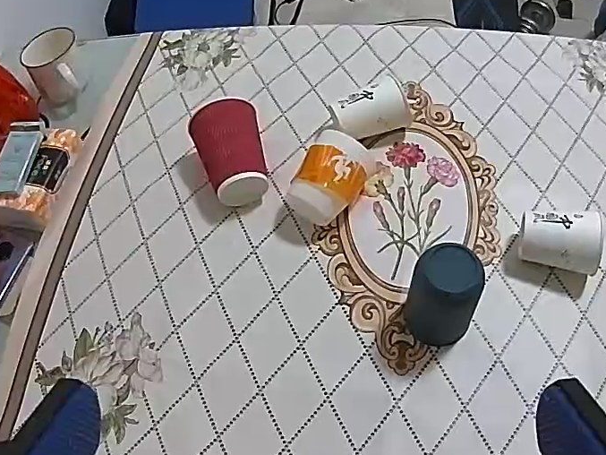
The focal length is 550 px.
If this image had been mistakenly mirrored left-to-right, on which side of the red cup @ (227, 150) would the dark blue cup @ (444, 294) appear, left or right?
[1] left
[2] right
1
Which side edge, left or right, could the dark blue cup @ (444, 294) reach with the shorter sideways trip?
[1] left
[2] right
2
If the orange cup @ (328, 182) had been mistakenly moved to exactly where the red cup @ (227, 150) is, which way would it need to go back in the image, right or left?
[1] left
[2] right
2
